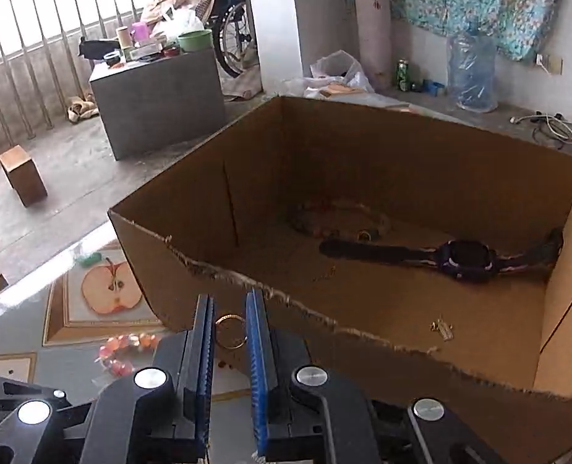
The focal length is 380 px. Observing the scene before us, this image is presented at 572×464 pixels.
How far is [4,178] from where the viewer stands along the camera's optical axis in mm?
1598

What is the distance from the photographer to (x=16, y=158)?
1.326 meters

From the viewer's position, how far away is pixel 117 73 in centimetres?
135.3

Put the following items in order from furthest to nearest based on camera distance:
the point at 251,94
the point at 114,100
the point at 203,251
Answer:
1. the point at 251,94
2. the point at 114,100
3. the point at 203,251

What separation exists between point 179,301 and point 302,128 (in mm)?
217

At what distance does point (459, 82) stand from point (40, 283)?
2.034 meters

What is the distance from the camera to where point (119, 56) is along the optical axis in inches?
58.68

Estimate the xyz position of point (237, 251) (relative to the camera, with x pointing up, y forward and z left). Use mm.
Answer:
(-19, 354, 45)

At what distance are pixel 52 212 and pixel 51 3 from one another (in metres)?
1.579

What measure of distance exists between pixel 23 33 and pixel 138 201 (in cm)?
243.9

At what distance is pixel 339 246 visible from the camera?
0.345 m

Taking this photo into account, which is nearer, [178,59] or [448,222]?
[448,222]

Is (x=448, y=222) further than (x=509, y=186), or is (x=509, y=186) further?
(x=448, y=222)

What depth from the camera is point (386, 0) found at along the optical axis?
1.745m

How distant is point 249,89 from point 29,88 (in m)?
1.449

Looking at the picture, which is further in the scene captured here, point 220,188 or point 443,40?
point 443,40

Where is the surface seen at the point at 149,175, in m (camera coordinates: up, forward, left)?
(0.230, 1.453, 0.550)

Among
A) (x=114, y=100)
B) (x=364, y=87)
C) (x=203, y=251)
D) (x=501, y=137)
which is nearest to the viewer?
(x=501, y=137)

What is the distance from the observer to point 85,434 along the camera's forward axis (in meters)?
0.058

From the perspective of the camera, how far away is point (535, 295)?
0.915ft

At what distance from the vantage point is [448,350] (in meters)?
0.255

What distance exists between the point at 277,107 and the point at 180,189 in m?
0.142

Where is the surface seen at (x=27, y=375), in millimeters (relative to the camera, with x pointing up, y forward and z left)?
(-125, 246, 209)
